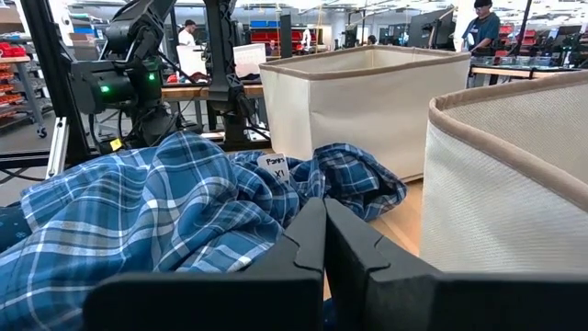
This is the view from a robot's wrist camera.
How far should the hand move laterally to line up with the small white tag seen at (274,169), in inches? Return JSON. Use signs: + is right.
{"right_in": -1.4}
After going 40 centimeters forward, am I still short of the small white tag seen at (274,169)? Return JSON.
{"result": false}
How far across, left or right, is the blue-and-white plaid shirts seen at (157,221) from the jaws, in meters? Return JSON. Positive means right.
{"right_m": -0.101}
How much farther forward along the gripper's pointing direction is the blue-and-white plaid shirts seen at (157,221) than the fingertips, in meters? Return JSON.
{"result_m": 0.073}
